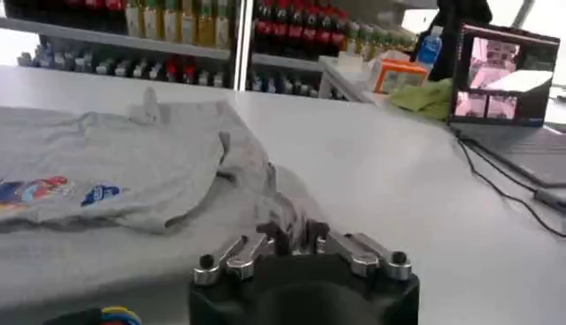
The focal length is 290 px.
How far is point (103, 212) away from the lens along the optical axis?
286mm

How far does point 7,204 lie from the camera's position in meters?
0.279

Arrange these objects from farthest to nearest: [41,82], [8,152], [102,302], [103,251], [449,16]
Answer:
1. [449,16]
2. [41,82]
3. [8,152]
4. [103,251]
5. [102,302]

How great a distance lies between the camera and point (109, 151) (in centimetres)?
38.4

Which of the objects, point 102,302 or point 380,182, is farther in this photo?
point 380,182

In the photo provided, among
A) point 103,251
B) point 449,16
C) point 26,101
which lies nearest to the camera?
point 103,251

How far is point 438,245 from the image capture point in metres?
0.343

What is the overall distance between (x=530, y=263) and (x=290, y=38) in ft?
4.164

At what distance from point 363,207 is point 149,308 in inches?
10.41

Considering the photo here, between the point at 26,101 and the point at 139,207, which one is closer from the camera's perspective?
the point at 139,207

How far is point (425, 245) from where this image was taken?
0.339m

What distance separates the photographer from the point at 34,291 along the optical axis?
21.6cm

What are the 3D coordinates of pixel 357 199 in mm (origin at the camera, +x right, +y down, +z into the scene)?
(95, 42, 393)

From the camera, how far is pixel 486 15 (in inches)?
48.95

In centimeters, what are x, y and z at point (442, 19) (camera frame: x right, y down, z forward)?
(63.9, -60.6, 118.6)

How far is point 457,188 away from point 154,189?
17.58 inches

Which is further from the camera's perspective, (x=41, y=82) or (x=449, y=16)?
(x=449, y=16)

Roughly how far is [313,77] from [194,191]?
139.0cm

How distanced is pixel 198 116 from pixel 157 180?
8.04 inches

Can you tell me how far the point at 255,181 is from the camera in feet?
1.212

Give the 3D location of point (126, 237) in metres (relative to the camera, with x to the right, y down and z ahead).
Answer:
(-0.150, 0.065, 0.273)

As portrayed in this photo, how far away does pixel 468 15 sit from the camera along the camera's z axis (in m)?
1.194
